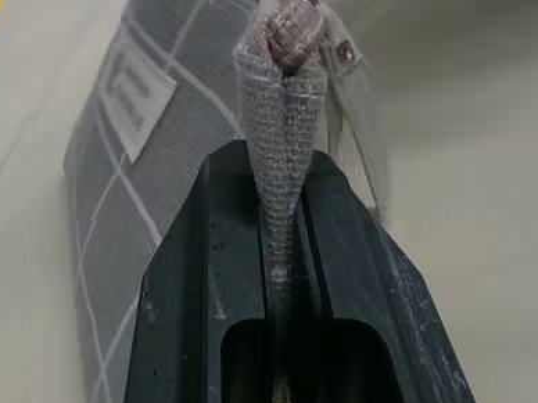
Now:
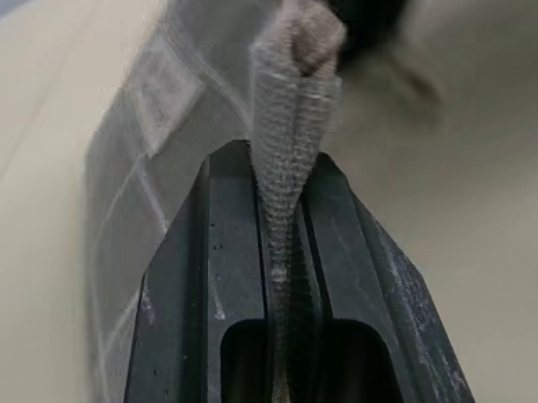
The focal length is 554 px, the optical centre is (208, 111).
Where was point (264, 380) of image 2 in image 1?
on the gripper
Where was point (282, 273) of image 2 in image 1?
on the gripper
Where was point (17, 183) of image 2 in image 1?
[64, 108]
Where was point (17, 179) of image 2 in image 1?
[64, 104]
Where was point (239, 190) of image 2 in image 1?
on the gripper
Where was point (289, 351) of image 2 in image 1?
on the gripper
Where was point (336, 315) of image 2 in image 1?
on the gripper
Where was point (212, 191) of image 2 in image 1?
on the gripper
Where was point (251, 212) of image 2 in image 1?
on the gripper
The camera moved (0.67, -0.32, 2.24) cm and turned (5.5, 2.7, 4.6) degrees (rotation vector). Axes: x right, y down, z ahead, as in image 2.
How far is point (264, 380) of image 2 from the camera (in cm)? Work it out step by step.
In image 1: it moves with the camera, so can't triangulate
Depth ≈ 6.3 cm
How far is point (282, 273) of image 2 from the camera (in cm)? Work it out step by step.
In image 1: it moves with the camera, so can't triangulate
Depth ≈ 6.8 cm
